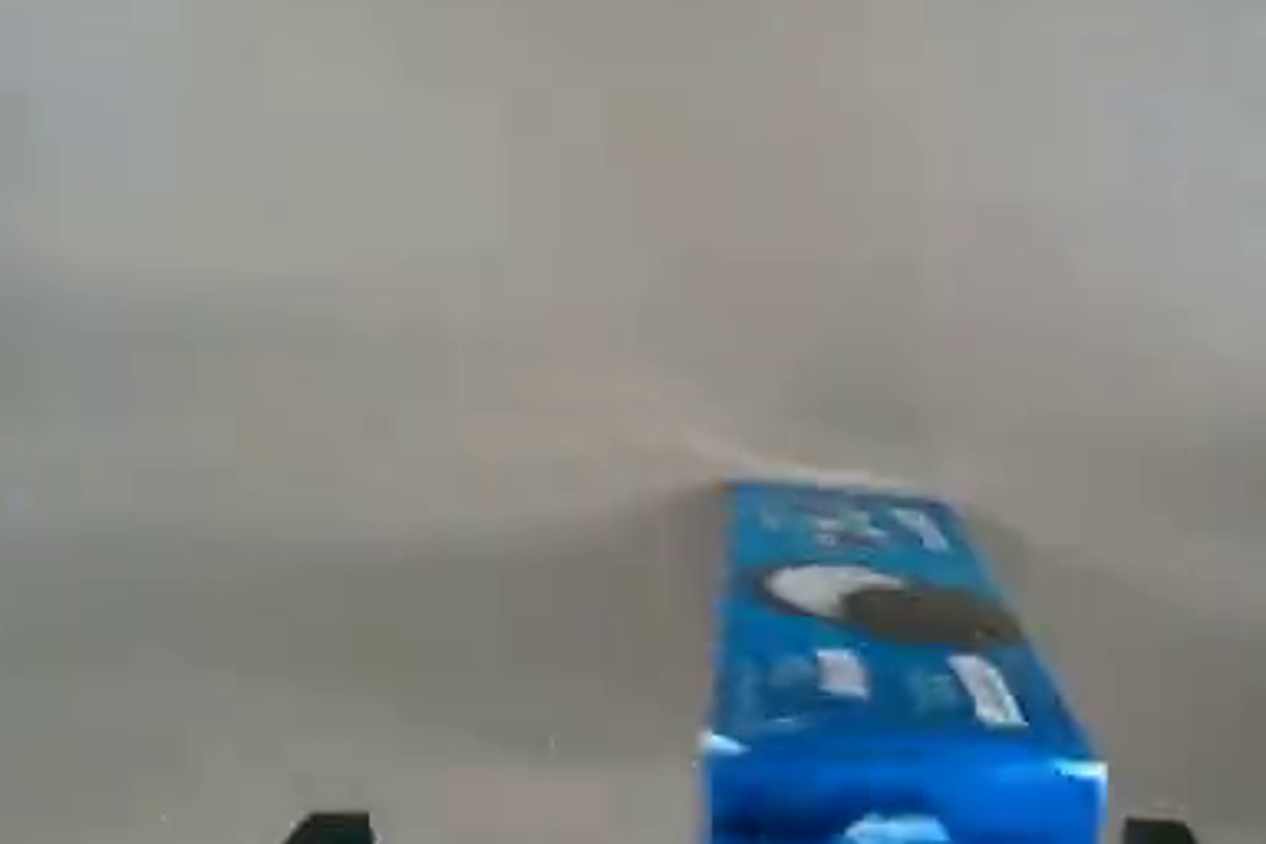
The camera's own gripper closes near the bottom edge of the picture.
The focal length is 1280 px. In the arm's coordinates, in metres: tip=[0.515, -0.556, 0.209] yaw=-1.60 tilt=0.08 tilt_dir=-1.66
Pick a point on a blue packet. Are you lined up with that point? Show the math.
Blue packet: pixel (901, 776)
Where the gripper would land: (753, 737)
Offset right in the image ≈ 0.021 m
Offset up in the image ≈ -0.002 m
Image right, in the arm's axes = (cos(yaw), sin(yaw)) = (cos(-1.60), sin(-1.60)) = (-0.029, -1.000)
Image up, in the arm's axes = (-sin(yaw), cos(yaw)) = (1.000, -0.029)
Move = offset right × image right + offset up × image up = 0.021 × (-0.029, -1.000) + (-0.002) × (1.000, -0.029) = (-0.003, -0.021) m
Goal = tip + move = (0.515, -0.556) + (-0.003, -0.021) = (0.512, -0.577) m
Distance to move = √((-0.003)² + (-0.021)²) = 0.021 m
Lined up (within 0.02 m)? 0.021 ≥ 0.02, so no
